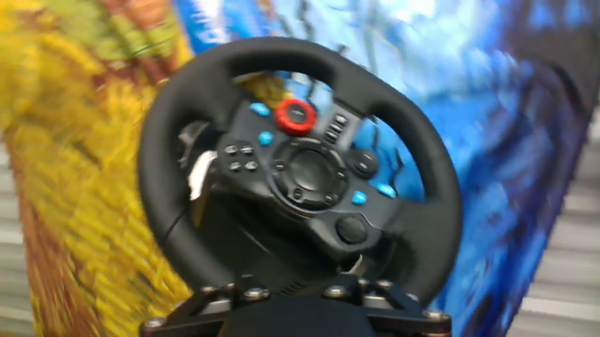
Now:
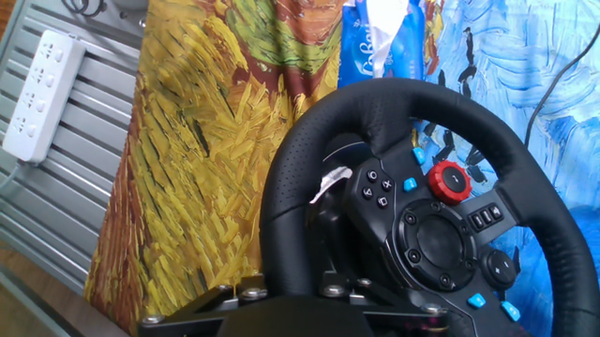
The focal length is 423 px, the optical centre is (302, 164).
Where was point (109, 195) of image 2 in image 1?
[21, 238]
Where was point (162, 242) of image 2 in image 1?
[94, 261]
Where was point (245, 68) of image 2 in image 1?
[98, 73]
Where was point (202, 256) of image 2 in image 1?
[137, 260]
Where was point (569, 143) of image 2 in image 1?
[407, 44]
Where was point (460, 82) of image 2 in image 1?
[300, 20]
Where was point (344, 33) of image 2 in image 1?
[179, 8]
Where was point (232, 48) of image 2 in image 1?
[79, 56]
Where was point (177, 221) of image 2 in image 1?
[99, 237]
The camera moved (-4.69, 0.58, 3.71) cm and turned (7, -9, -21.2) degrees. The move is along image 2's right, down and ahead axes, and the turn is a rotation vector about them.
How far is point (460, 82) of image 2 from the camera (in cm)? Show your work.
Same point in image 1: (300, 20)
Lens distortion: small
Corrected for the turn = (300, 20) rotated by (-7, 9, 21.2) degrees = (407, 93)
Disparity in x = 407 - 460 = -53 px
Pixels from centre = 407 - 302 = 105 px
Depth = (focal length × move right - pixels from centre × move ahead) / disparity = (423 × (-4.69) - 105 × 3.71) / (-53) = (-1983.87 - 389.55) / (-53) = -2373.42 / (-53) = 44.8 cm
